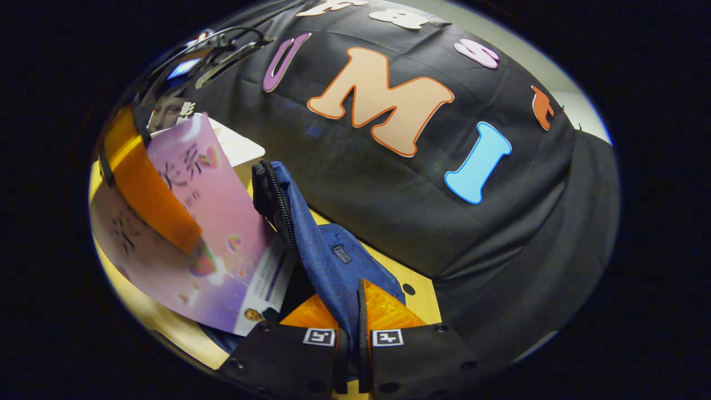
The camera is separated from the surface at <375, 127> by 48.3 cm.
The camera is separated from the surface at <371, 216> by 59.4 cm.
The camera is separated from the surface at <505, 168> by 44.7 cm.
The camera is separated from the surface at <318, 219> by 60.7 cm.
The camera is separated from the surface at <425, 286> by 56.9 cm.
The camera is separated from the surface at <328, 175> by 57.2 cm.
